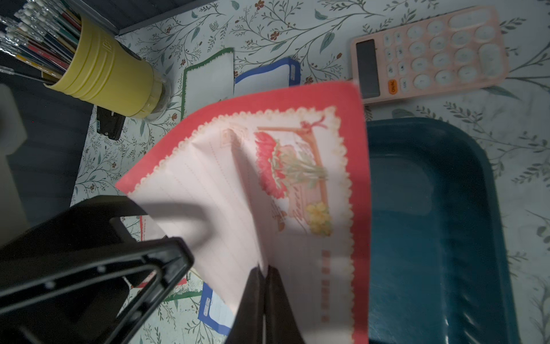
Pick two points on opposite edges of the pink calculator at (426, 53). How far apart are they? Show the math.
Physical size ≈ 8.6 cm
Edges: (419, 20), (435, 94)
Size in the image = √((435 − 419)² + (94 − 20)²) = 76 px
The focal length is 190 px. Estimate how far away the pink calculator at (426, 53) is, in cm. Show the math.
Depth = focal length × physical size ÷ size in the image = 190 × 8.6 ÷ 76 = 21.5 cm
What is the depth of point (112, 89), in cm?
31.0
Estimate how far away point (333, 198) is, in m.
0.077
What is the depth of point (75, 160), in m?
0.520
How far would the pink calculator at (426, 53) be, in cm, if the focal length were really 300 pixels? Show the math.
Depth = focal length × physical size ÷ size in the image = 300 × 8.6 ÷ 76 = 33.9 cm
